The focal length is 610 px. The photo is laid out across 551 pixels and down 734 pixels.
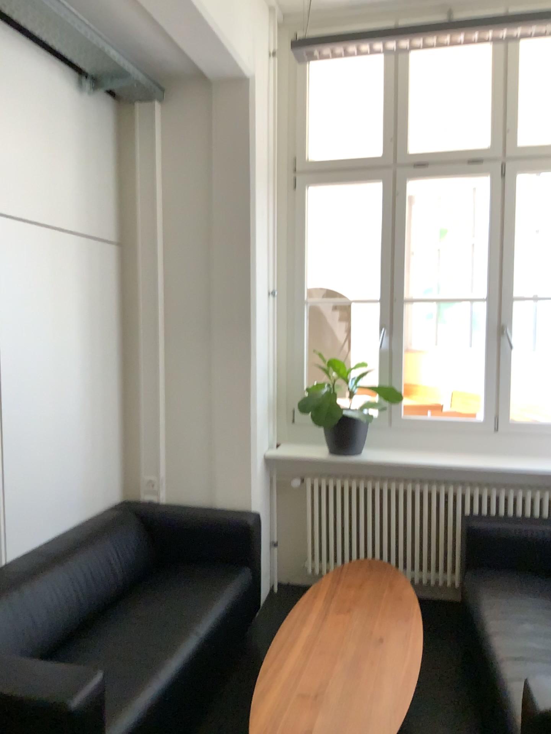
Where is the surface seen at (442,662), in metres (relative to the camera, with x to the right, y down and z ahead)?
(0.80, 1.44, 2.92)

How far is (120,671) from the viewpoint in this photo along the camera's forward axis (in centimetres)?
228

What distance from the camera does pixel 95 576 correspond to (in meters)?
2.68

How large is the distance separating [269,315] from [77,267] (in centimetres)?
127

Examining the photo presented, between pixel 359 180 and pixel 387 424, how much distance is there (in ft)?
4.98

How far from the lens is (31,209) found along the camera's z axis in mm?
2777

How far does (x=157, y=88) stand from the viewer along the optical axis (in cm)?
335

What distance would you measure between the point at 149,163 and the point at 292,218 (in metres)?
0.97

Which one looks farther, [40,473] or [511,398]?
[511,398]

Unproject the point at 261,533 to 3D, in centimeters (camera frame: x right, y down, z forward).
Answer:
(-8, 112, 395)

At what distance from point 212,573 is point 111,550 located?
54cm

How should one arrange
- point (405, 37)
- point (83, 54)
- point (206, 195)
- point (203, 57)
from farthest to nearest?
1. point (206, 195)
2. point (203, 57)
3. point (83, 54)
4. point (405, 37)

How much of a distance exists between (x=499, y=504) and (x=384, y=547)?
0.72 meters

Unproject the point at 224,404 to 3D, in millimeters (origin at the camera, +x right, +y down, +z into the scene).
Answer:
(-288, 259, 3508)

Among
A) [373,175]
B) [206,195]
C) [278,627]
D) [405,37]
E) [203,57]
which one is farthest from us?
[373,175]

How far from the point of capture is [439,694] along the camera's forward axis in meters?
2.66

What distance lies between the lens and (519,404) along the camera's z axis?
3.66 meters

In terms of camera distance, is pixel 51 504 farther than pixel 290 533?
No

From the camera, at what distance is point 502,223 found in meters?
3.59

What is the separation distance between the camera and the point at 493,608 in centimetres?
261

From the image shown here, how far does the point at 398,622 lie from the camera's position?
265 cm

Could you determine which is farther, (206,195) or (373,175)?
(373,175)

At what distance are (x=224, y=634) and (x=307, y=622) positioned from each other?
493 mm
